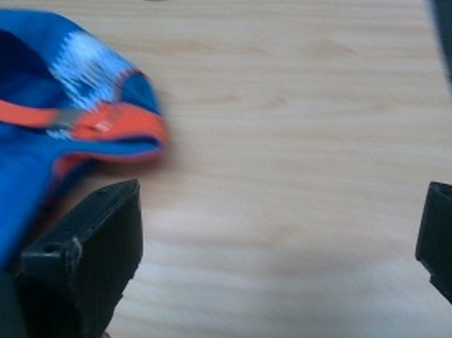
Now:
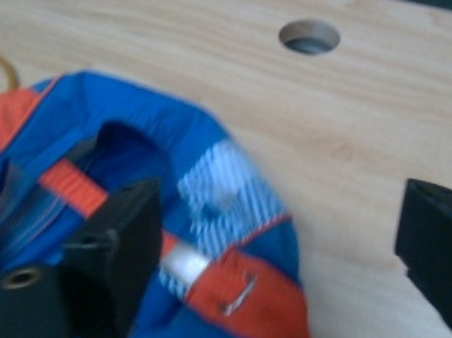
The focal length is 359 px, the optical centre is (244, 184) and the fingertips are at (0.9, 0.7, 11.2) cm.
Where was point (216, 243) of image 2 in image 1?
[93, 105]
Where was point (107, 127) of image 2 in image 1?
out of view
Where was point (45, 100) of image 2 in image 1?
out of view
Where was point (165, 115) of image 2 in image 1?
[28, 23]
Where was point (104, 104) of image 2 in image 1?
out of view
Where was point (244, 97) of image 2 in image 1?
[108, 34]
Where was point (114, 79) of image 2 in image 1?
out of view
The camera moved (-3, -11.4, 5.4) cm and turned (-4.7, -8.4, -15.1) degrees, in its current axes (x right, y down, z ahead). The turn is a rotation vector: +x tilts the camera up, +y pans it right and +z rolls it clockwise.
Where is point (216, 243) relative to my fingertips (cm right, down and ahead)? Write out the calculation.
In image 1: (93, 105)
Lens distortion: small
Corrected for the turn = (93, 105) rotated by (4.7, 8.4, 15.1) degrees = (177, 49)
Shift in y = 49 − 243 = -194 px
Pixels from centre = 49 − 184 = -135 px
Depth = (focal length × move down − pixels from centre × move ahead) / shift = (359 × (-11.4) − (-135) × 5.4) / (-194) = (-4092.6 − (-729)) / (-194) = -3363.6 / (-194) = 17.3 cm
Right of the camera = (x − centre x) × depth / focal length = (216 − 244) × 17.3 / 359 = -1.3 cm
Down from the camera = (y − centre y) × depth / focal length = (243 − 184) × 17.3 / 359 = 2.8 cm
From the fingertips = (right, down, depth) − fingertips = (-1.3, 2.8, 17.3) − (0.9, 0.7, 11.2) = (-2.2, 2.1, 6.1) cm
Would closing now pinch that exact spot? no
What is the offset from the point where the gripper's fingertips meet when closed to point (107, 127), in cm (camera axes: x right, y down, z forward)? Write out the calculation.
In image 1: out of view, so can't triangulate
Estimated depth ≈ 18.6 cm
Right of the camera = (x − centre x) × depth / focal length = (107 − 244) × 18.6 / 359 = -7.1 cm
Down from the camera = (y − centre y) × depth / focal length = (127 − 184) × 18.6 / 359 = -3.0 cm
From the fingertips = (right, down, depth) − fingertips = (-7.1, -3.0, 18.6) − (0.9, 0.7, 11.2) = (-8.0, -3.7, 7.4) cm
Would closing now pinch that exact spot? no
